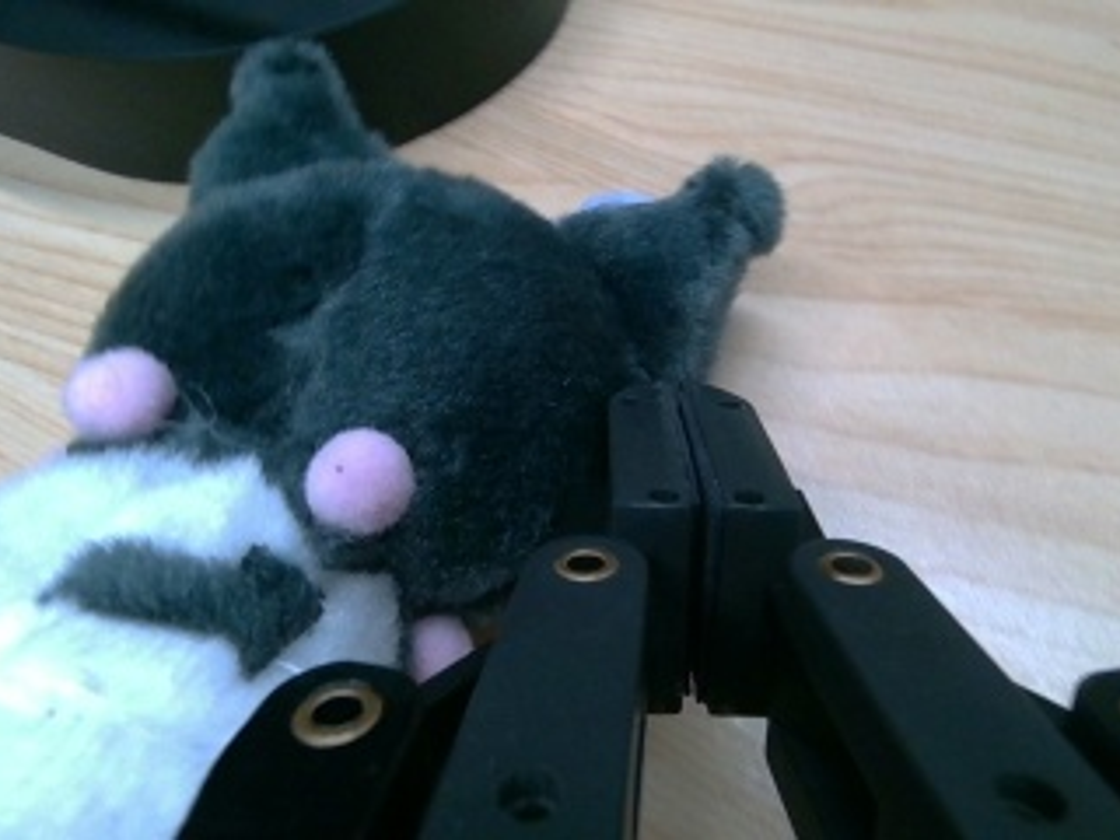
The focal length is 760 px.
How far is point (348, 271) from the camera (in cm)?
8.7
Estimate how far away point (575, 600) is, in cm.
6.3
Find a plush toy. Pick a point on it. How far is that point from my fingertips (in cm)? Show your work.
Where the fingertips would meet: pixel (671, 464), depth ~ 11.2 cm
Plush toy: pixel (372, 337), depth ~ 8.2 cm
Forward = object depth - fingertip depth = 8.2 - 11.2 = -3.0 cm
Right of the fingertips ~ -3.5 cm
Down from the fingertips ~ -1.5 cm
Distance = sqrt(forward**2 + right**2 + down**2) = sqrt((-3.0)**2 + (-3.5)**2 + (-1.5)**2) = 4.8 cm
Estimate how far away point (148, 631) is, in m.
0.062
